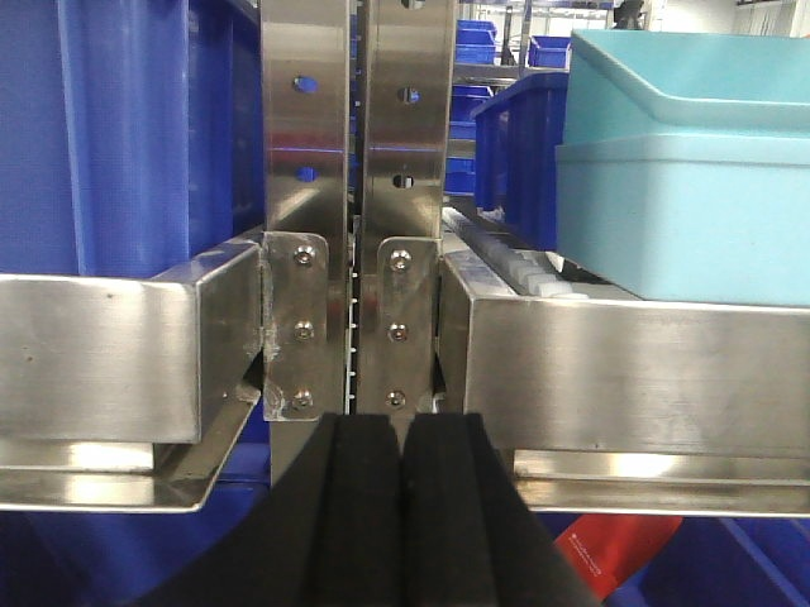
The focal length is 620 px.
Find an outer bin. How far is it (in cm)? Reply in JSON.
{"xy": [519, 125], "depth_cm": 69.2}
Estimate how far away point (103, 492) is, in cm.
28.7
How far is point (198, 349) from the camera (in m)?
0.262
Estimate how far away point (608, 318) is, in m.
0.282
